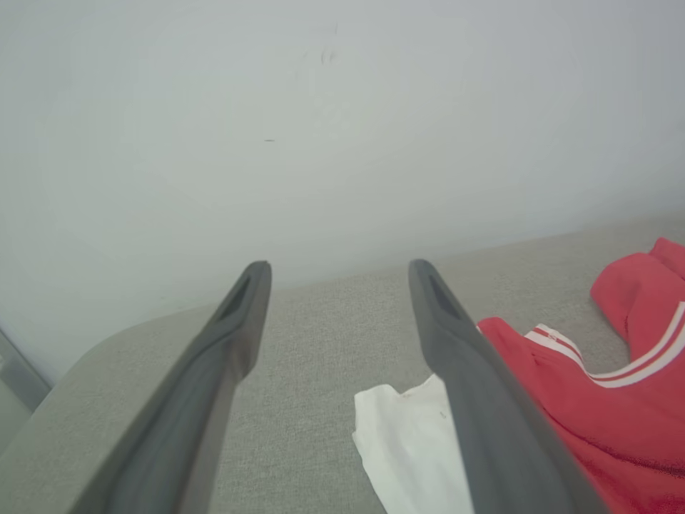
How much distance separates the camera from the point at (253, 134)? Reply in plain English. Seen from the camera, the point at (253, 134) lies at a depth of 50.5 centimetres.
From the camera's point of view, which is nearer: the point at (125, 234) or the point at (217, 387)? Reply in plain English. Weighing the point at (125, 234) against the point at (217, 387) for camera distance, the nearer is the point at (217, 387).
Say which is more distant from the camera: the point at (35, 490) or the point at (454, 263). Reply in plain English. Measured from the camera, the farther of the point at (35, 490) and the point at (454, 263) is the point at (454, 263).
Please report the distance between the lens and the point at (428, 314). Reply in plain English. Looking through the camera, the point at (428, 314) is about 8.5 centimetres away.
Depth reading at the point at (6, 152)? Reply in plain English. From the lens, the point at (6, 152) is about 50.0 centimetres away.
